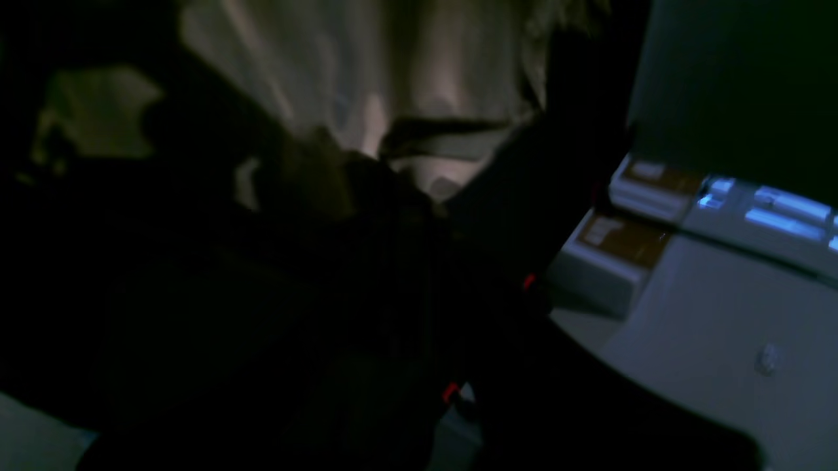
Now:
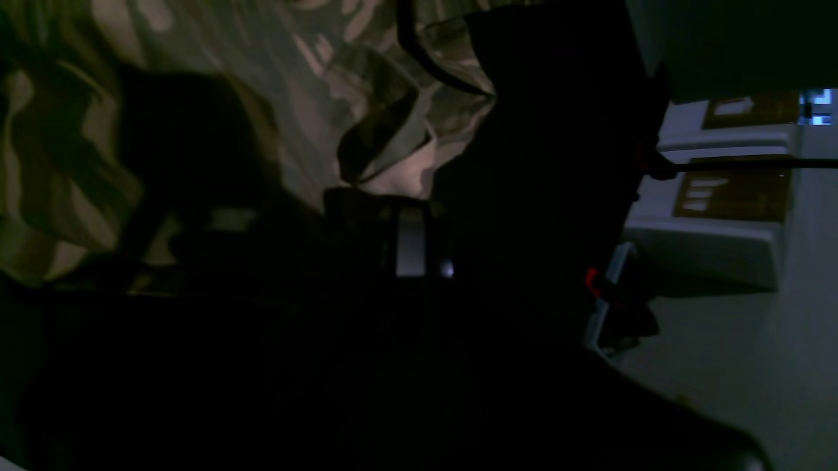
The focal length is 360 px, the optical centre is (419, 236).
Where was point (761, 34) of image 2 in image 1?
[718, 130]
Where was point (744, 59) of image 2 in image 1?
[697, 143]
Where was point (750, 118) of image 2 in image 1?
[657, 183]
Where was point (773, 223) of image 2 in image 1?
[644, 269]
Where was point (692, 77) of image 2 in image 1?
[654, 140]
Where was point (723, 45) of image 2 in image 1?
[687, 125]
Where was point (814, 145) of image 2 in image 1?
[694, 220]
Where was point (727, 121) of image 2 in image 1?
[642, 180]
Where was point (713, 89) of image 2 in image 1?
[664, 157]
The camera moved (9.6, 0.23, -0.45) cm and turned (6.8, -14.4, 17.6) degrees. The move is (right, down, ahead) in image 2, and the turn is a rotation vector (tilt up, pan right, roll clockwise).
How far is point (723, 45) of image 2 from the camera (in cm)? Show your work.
Match in image 1: (687, 125)
Lens distortion: small
With the camera's turn undone = (687, 125) rotated by (-6.8, 14.4, -17.6) degrees = (788, 44)
Parallax in x = 788 - 723 = 65 px
Pixels from centre = 788 - 419 = 369 px
Depth = (focal length * move right - pixels from centre * move ahead) / parallax = (360 * 9.6 - 369 * (-0.45)) / 65 = (3456 - (-166.05)) / 65 = 3622.05 / 65 = 55.7 cm
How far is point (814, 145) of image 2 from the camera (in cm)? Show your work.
Match in image 1: (694, 220)
Lens distortion: too large to triangulate
Depth by eye ~ 142.2 cm
